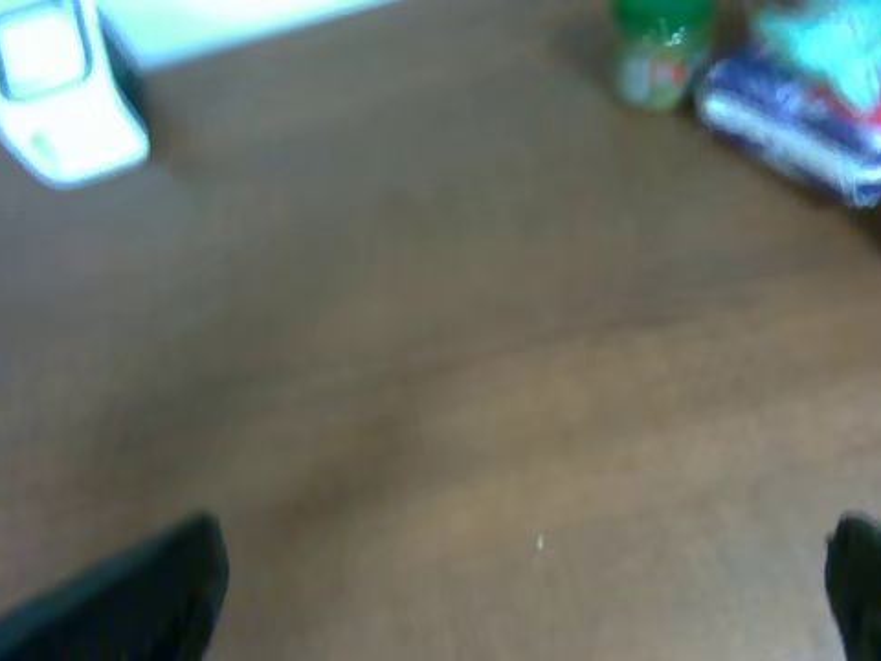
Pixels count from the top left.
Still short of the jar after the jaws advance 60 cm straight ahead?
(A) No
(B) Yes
(A) No
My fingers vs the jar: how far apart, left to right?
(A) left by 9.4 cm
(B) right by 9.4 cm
(B) right by 9.4 cm
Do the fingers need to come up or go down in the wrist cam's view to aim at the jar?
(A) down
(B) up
(B) up
